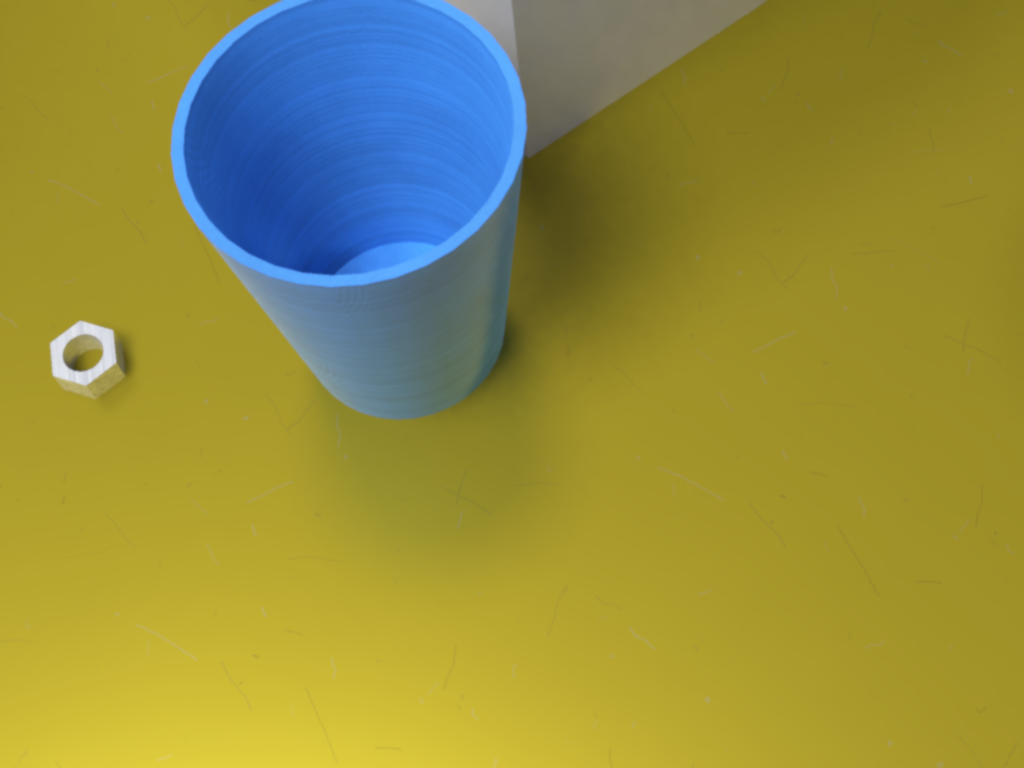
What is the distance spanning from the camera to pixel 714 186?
0.51 m

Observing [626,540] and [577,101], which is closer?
[626,540]

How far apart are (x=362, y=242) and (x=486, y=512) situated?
0.09 m

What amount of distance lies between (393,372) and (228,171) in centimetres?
6.9

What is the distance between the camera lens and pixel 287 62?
1.391 feet

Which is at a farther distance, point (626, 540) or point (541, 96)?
point (541, 96)

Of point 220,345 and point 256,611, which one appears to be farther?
point 220,345

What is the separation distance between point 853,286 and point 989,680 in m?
0.12

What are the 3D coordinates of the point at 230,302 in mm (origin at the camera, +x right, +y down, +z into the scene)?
(-87, -25, 500)

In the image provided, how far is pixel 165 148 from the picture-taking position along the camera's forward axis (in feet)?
1.73

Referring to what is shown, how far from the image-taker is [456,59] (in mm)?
418

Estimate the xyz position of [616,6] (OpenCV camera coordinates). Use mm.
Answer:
(31, -112, 478)

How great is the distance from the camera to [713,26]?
525 millimetres

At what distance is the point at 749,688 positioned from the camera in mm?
439

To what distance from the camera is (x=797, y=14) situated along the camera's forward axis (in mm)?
531

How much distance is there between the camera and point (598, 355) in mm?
484

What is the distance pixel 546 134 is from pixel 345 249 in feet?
0.24

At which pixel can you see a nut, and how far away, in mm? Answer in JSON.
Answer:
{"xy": [78, 345], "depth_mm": 492}
